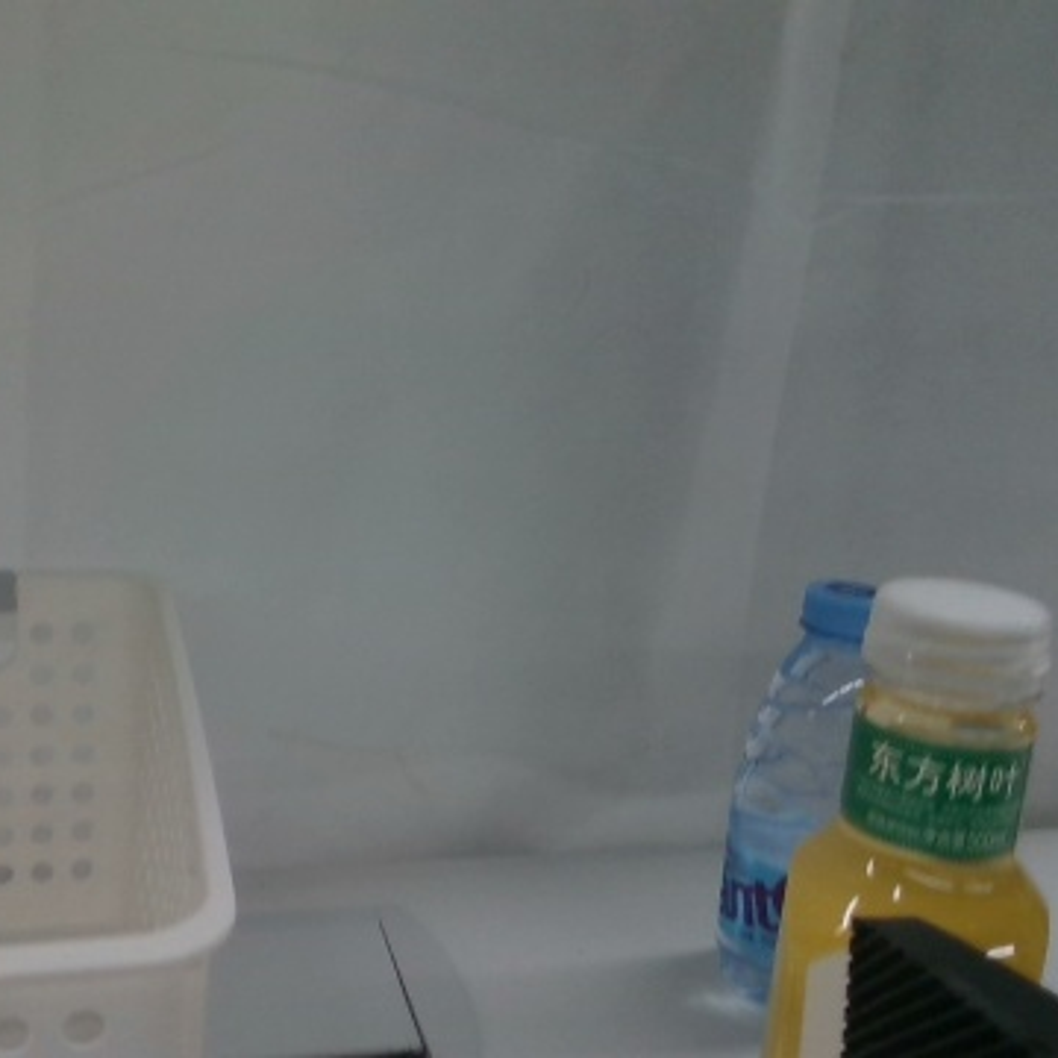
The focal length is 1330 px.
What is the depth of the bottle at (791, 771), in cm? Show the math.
Physical size ≈ 14.9 cm
Edges: (737, 989), (839, 582)
Apparent size = sqrt((839 - 737)^2 + (989 - 582)^2) = 420 px
Depth = focal length * physical size / apparent size = 1330 * 14.9 / 420 = 47.2 cm
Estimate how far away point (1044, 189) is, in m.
0.561
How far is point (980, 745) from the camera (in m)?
0.328
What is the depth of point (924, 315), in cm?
56.6
